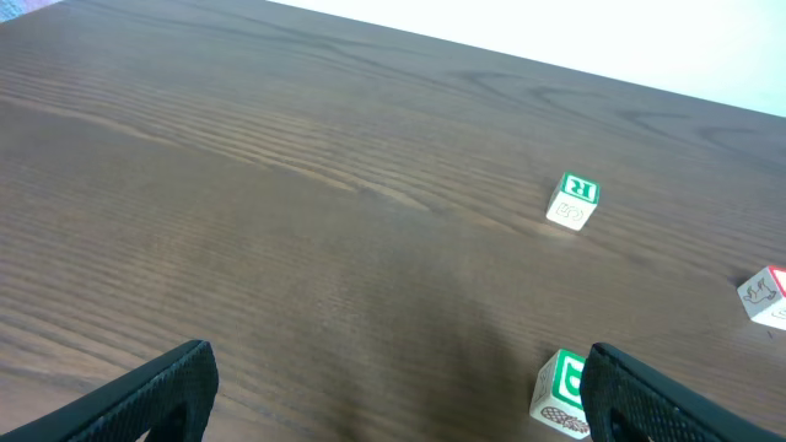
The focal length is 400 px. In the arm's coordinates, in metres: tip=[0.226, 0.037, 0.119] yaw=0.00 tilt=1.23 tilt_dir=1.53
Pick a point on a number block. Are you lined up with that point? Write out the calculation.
Number block: pixel (763, 294)
Spot straight below the gripper: below the picture
Offset right in the picture ~ 0.277 m
Offset up in the picture ~ 0.118 m
Picture right, in the arm's axes = (cos(yaw), sin(yaw)) = (cos(0.00), sin(0.00)) = (1.000, 0.000)
Picture up, in the arm's axes = (-sin(yaw), cos(yaw)) = (0.000, 1.000)
Move = offset right * picture right + offset up * picture up = 0.277 * (1.000, 0.000) + 0.118 * (0.000, 1.000) = (0.277, 0.118) m
Target = tip + move = (0.226, 0.037) + (0.277, 0.118) = (0.503, 0.155) m
Length of the move = sqrt(0.277**2 + 0.118**2) = 0.301 m
Lined up (within 0.02 m)? 0.301 >= 0.02, so no
